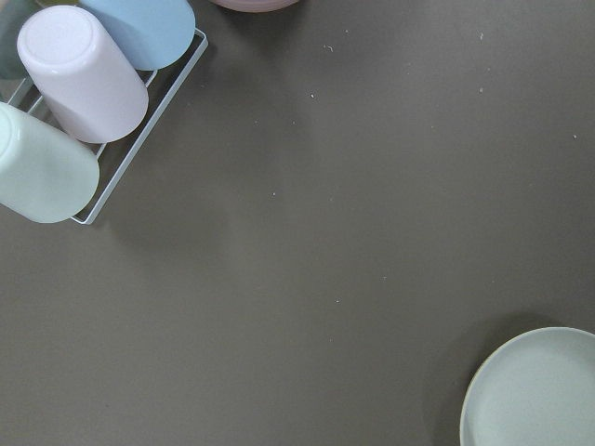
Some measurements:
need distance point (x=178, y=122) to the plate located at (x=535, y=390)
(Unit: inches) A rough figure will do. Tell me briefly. The estimated distance from the plate located at (x=535, y=390) to point (x=178, y=122) is 18 in.
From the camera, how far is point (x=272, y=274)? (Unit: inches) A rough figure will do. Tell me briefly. The camera sees point (x=272, y=274) at a depth of 17 in.
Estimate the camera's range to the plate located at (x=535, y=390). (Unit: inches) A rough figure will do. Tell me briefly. Measured from the camera, the plate located at (x=535, y=390) is 17 in away.
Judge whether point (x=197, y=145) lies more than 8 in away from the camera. yes
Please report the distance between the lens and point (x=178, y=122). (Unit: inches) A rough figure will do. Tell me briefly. Measured from the camera, point (x=178, y=122) is 18 in away.
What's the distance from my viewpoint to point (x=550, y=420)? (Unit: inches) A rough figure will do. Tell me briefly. The depth of point (x=550, y=420) is 17 in.
